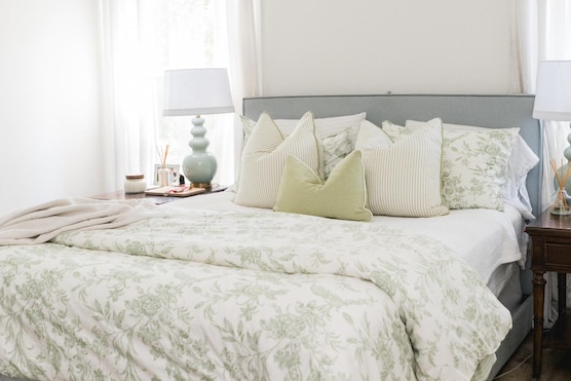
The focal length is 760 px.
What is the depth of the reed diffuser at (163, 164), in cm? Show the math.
Edge pixels: (164, 145), (165, 187)
Physical size ≈ 25.3 cm
Apparent size = √((165 − 164)² + (187 − 145)²) = 42 px
Depth = focal length × physical size ÷ apparent size = 760 × 25.3 ÷ 42 = 457.8 cm
